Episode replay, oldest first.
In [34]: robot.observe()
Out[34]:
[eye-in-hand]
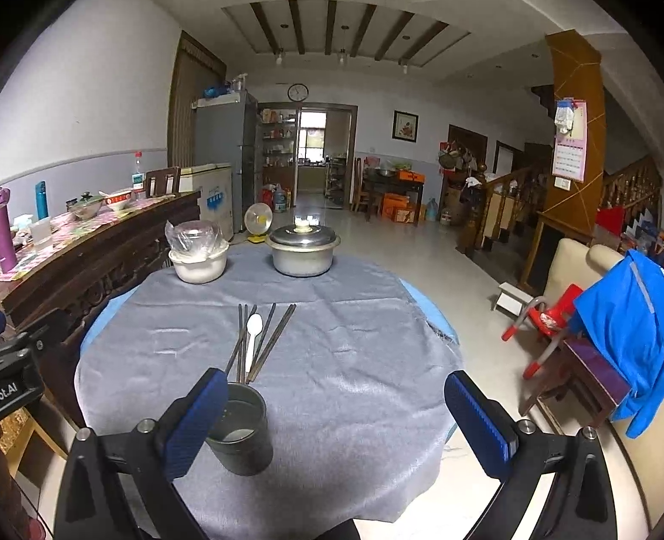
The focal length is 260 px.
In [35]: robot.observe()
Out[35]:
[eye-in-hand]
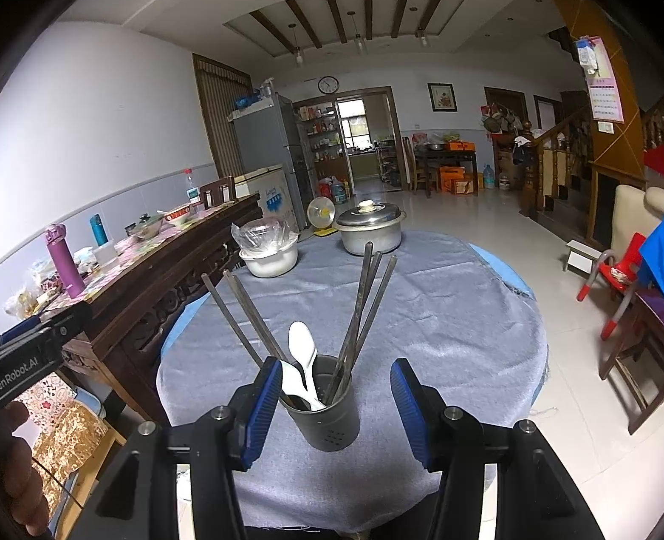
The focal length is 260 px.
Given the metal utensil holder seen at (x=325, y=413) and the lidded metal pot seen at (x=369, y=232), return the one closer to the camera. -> the metal utensil holder
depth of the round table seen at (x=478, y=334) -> about 0.390m
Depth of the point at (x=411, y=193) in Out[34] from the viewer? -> about 4.315m
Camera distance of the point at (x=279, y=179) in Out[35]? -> about 2.641m
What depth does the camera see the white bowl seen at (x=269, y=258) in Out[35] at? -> about 0.717m
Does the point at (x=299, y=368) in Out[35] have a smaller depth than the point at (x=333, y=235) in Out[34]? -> yep
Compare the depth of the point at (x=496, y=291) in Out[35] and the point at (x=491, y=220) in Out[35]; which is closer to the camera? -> the point at (x=496, y=291) in Out[35]
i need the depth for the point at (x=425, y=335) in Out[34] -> about 0.523m
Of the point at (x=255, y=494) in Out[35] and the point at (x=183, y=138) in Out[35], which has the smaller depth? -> the point at (x=255, y=494) in Out[35]
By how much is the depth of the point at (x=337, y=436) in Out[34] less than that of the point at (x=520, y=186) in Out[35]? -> 3.306m
